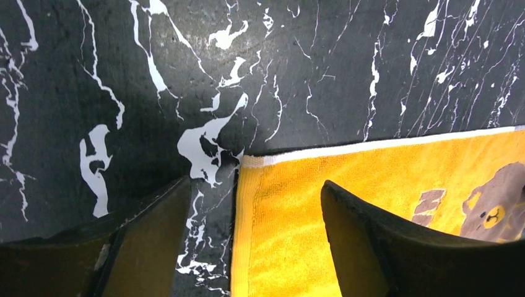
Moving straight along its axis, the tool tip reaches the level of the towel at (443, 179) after 7 centimetres.
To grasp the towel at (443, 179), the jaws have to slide right.
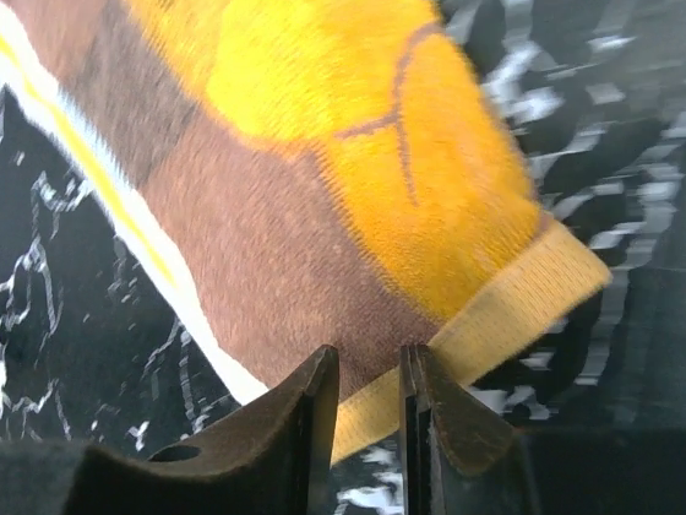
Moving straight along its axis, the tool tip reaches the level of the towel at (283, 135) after 5 centimetres.
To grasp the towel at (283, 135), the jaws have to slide left.
